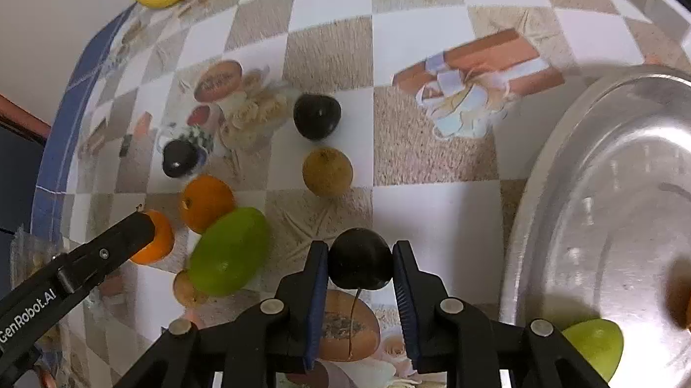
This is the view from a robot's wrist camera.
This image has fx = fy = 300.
Any idea how wide the brown fruit is in centimetres? 2.6
Which sits in front relative to the camera, the dark plum or the brown fruit? dark plum
What's the range from the camera to the metal tray in centimetres? 12.1
